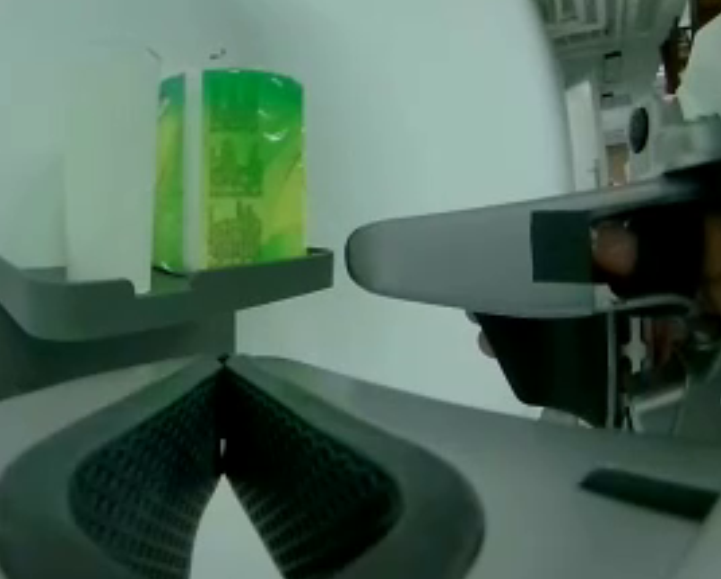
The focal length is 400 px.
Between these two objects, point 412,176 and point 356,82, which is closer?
point 356,82

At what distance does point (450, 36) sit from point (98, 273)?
77.7 cm

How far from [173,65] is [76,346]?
0.188 meters

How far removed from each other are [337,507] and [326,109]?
0.354m

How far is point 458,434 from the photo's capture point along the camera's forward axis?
84 millimetres

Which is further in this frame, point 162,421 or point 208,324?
point 208,324

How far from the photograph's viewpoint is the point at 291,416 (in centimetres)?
8.9

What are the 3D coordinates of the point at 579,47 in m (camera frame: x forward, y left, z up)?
(3.377, -2.203, 2.046)

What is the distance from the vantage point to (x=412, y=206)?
54.3 centimetres

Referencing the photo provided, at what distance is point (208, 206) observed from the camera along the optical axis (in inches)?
7.00

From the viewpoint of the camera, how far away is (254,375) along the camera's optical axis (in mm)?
102

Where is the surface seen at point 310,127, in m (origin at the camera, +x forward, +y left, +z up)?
(0.348, 0.040, 0.144)

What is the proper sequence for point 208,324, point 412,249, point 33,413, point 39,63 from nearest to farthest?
point 33,413
point 412,249
point 39,63
point 208,324

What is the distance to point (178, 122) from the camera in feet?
0.566

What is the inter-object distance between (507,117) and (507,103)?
45mm

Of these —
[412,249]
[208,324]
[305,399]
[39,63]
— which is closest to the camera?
[305,399]

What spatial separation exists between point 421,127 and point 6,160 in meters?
0.522

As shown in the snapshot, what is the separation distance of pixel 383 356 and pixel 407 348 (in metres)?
0.069

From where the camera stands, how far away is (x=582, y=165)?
144.55 inches

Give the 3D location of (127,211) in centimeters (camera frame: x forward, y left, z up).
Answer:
(13.5, 8.6, 2.6)

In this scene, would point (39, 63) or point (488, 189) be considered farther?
point (488, 189)

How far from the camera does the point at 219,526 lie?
1.024 feet

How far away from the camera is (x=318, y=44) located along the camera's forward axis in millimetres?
347
